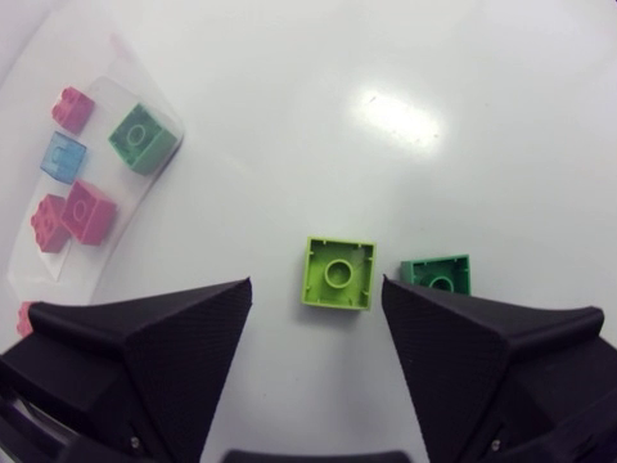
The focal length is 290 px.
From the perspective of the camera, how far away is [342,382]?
147 millimetres

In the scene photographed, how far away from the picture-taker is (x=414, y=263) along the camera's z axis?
5.07 inches

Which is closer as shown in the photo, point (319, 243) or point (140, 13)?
point (319, 243)

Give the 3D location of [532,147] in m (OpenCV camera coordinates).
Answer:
(0.153, -0.055, 0.150)

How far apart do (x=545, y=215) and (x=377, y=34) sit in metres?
0.17

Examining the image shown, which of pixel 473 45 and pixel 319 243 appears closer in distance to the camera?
pixel 319 243

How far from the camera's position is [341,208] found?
15.6 cm

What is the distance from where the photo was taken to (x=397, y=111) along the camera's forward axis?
15.9cm

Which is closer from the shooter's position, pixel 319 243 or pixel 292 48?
pixel 319 243

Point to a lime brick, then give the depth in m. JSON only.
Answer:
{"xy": [339, 273], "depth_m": 0.137}

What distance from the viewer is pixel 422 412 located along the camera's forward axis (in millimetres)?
72

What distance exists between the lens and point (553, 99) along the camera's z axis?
0.495ft

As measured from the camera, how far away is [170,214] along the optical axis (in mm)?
163

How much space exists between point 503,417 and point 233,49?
230 millimetres

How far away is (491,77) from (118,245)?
28.3cm

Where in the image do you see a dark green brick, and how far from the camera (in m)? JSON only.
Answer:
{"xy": [437, 273], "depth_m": 0.134}

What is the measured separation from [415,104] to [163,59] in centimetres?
18.9

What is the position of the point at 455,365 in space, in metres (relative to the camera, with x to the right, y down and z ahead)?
(0.033, 0.031, 0.056)

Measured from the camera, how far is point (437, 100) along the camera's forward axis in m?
0.16
